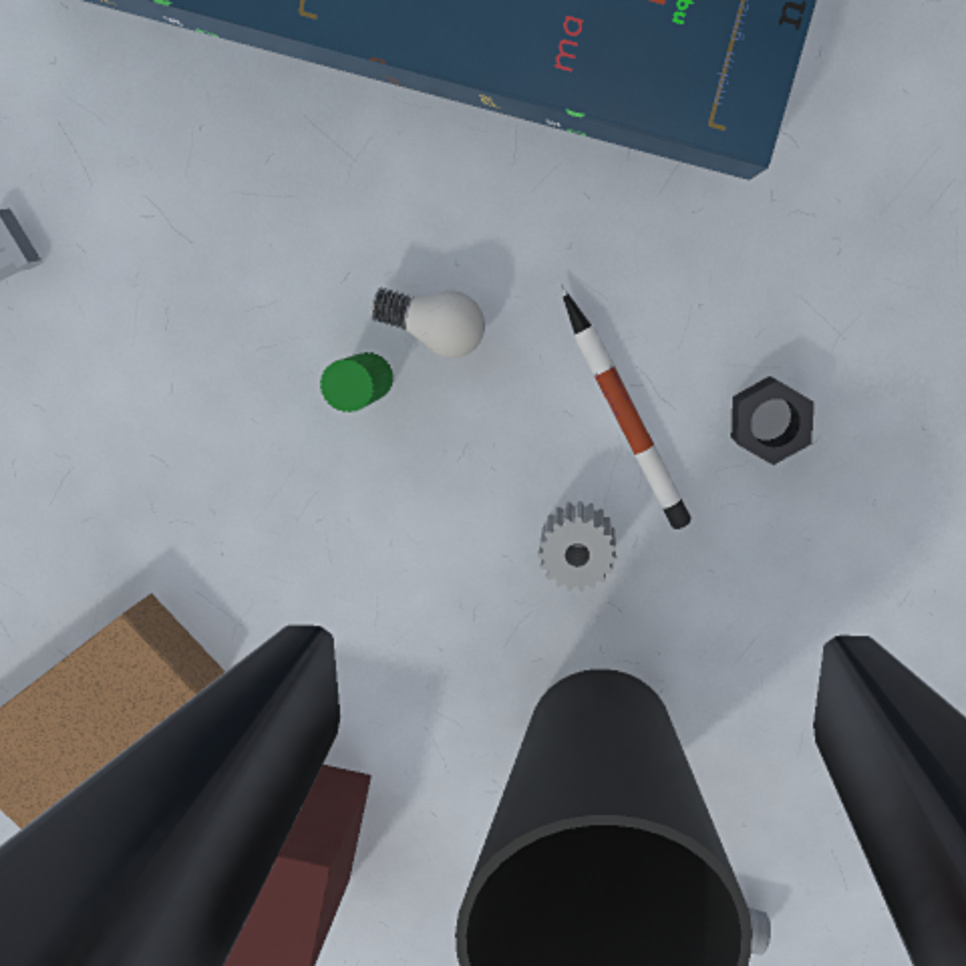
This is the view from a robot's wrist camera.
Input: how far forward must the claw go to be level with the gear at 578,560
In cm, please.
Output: Approx. 16.9 cm.
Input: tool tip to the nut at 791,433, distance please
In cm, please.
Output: Close to 19.2 cm.
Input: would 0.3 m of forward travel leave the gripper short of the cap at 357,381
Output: nope
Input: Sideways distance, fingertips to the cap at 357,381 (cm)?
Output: It's 7.3 cm to the left.
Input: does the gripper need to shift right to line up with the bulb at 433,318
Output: nope
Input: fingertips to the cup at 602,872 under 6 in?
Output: nope
